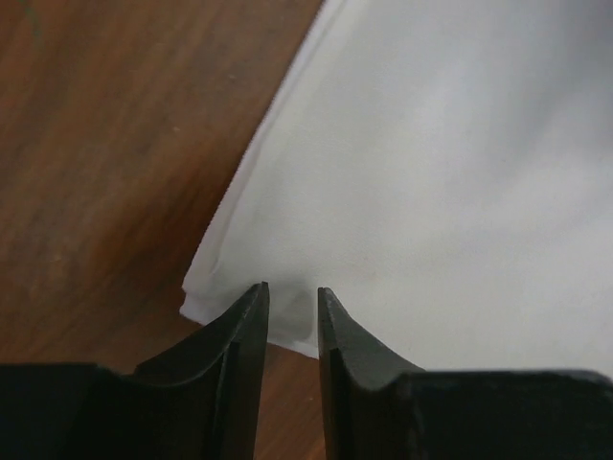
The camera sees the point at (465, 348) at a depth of 196 mm.
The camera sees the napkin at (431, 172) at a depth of 169 mm.
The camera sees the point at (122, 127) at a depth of 136 mm.
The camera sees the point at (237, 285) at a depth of 159 mm.
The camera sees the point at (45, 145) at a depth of 131 mm.
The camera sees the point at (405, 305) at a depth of 182 mm.
